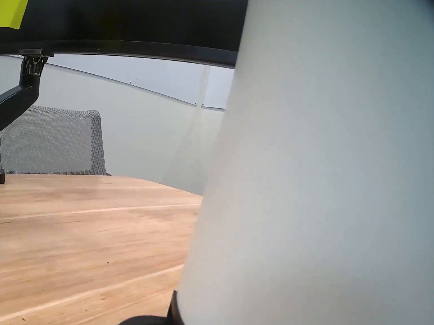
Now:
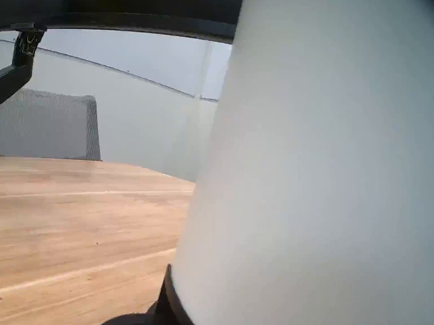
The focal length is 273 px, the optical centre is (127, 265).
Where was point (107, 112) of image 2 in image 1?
[111, 124]
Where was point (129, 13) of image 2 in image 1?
[133, 41]
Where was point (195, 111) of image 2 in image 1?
[197, 120]
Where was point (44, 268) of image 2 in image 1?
[61, 289]
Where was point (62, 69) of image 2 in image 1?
[65, 83]
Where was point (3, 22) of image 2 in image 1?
[10, 47]
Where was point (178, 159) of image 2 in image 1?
[181, 168]
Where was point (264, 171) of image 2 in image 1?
[253, 225]
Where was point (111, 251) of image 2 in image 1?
[121, 270]
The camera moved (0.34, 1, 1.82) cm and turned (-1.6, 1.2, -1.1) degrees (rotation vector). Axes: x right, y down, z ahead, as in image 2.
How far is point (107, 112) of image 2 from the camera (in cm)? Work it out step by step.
Same point in image 1: (111, 124)
Lens distortion: too large to triangulate
Estimated depth ≈ 189.7 cm
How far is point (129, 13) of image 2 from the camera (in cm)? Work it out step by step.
Same point in image 1: (133, 41)
Lens distortion: too large to triangulate
Estimated depth ≈ 26.1 cm
